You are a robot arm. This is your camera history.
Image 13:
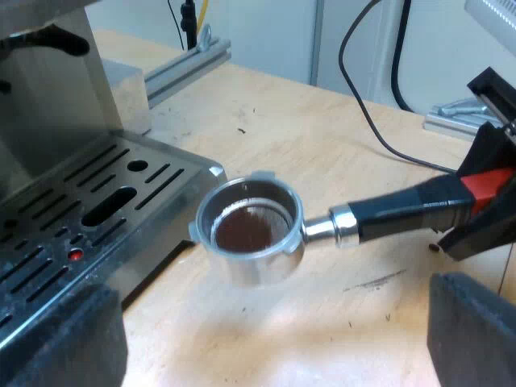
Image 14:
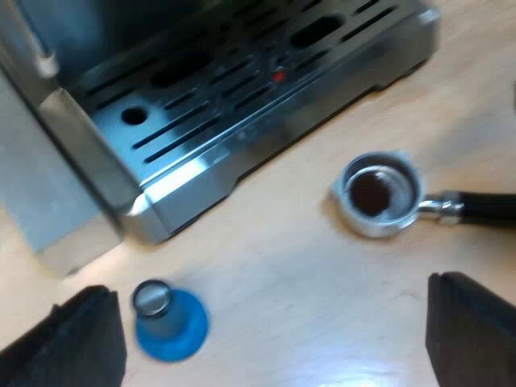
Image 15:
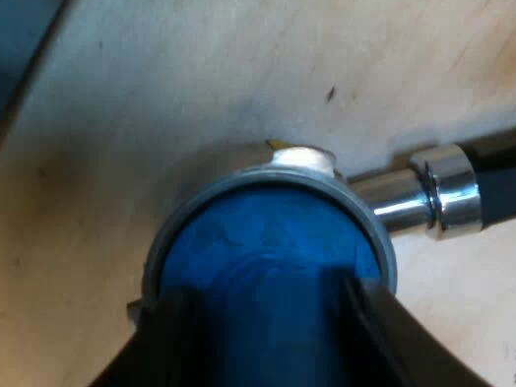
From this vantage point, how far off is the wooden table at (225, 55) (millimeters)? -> 177 millimetres
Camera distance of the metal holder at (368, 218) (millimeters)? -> 134 millimetres
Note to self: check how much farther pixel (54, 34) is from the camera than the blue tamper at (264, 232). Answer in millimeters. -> 52 millimetres
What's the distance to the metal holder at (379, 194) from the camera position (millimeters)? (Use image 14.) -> 372 millimetres
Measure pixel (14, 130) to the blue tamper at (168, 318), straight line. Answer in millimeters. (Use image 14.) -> 190 millimetres
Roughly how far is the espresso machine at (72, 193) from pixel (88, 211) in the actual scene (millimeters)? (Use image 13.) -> 30 millimetres
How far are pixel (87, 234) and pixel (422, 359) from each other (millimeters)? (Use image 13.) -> 270 millimetres
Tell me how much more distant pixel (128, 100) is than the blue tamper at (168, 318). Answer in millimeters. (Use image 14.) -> 81 millimetres
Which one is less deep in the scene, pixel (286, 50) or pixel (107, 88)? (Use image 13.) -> pixel (107, 88)
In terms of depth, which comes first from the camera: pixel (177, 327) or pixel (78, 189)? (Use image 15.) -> pixel (177, 327)
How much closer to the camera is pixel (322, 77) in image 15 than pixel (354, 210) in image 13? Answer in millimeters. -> 113 millimetres
